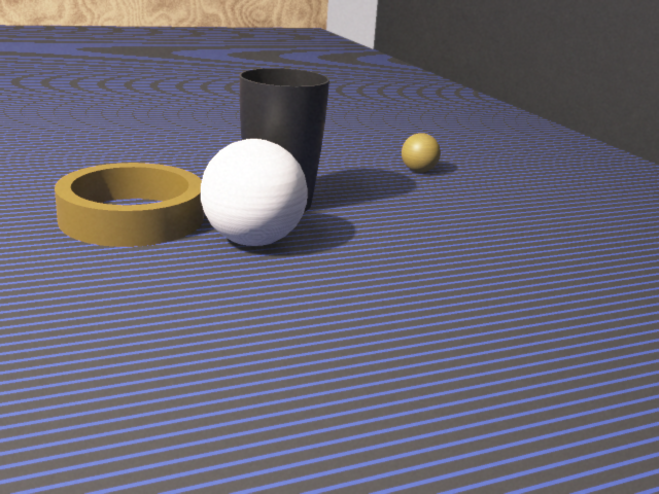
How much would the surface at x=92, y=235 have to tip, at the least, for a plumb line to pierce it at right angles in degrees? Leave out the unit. 90
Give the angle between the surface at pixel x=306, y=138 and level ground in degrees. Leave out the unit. 86
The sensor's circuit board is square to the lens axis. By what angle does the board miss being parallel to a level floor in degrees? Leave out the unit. 66
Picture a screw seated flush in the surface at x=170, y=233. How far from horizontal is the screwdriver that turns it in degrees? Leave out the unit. 0
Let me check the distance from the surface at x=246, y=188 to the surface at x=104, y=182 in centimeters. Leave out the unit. 14.1
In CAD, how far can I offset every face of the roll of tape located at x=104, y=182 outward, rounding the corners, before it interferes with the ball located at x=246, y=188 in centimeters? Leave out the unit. 0.9
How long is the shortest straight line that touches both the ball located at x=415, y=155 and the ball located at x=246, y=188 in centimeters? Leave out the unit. 16.3
